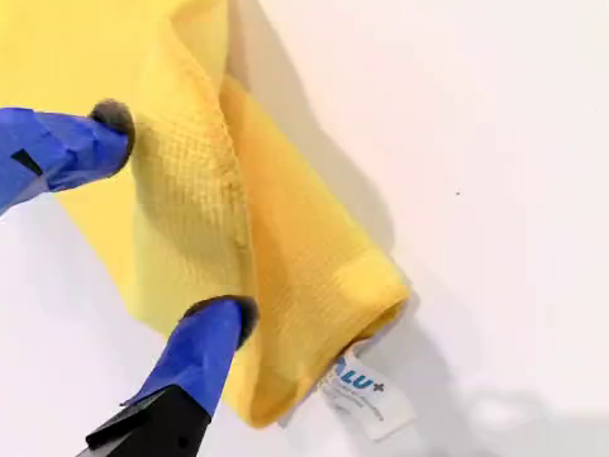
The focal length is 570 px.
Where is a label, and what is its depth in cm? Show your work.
Location: (365, 394)
Edge pixels: (331, 370), (400, 427)
Apparent size = sqrt((400 - 331)^2 + (427 - 370)^2) = 89 px
Physical size ≈ 2.9 cm
Depth = focal length * physical size / apparent size = 570 * 2.9 / 89 = 18.6 cm
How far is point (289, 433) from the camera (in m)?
0.21
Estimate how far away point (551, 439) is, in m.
0.17
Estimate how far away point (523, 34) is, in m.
0.15
